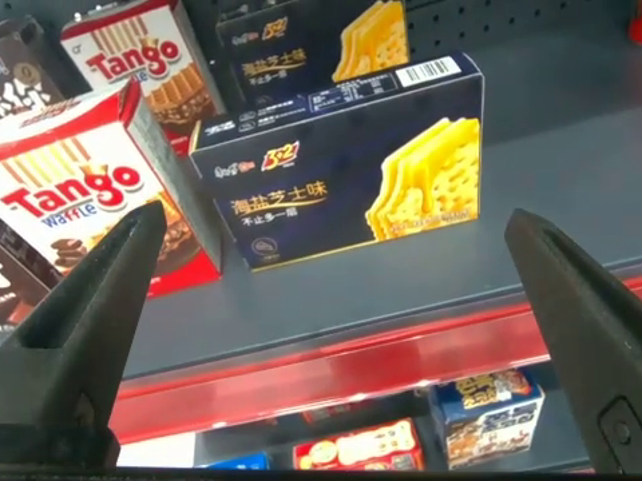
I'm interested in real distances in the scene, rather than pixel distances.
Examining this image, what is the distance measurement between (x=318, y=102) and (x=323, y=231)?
3.33 inches

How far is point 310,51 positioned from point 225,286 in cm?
22.8

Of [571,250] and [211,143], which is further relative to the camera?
[211,143]

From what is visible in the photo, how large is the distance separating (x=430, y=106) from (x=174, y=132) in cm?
27.1

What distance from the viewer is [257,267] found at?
0.31 metres

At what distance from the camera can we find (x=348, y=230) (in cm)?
29.0

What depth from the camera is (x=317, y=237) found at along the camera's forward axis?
29.2cm

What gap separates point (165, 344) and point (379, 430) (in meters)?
0.36

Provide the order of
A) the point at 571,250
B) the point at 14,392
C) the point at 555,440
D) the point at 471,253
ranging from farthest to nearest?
the point at 555,440 > the point at 471,253 > the point at 571,250 > the point at 14,392

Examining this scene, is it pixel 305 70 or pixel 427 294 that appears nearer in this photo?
pixel 427 294

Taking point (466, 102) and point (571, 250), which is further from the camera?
point (466, 102)

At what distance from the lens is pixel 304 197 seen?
0.878ft

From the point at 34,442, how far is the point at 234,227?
0.729ft

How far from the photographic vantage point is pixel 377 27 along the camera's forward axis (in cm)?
38.3

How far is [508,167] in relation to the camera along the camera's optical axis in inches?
12.68

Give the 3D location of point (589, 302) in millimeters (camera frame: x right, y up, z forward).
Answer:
(55, -13, 91)

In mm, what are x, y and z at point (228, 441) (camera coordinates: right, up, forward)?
(-141, -306, 648)

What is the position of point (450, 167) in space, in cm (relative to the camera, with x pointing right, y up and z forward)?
(7.7, 4.3, 26.1)

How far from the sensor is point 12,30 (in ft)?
1.15

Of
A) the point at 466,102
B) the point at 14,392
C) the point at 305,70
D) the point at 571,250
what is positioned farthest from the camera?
the point at 305,70

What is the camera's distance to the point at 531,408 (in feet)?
1.56

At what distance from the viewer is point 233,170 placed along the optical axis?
0.25 metres

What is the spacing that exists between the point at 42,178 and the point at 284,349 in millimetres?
164
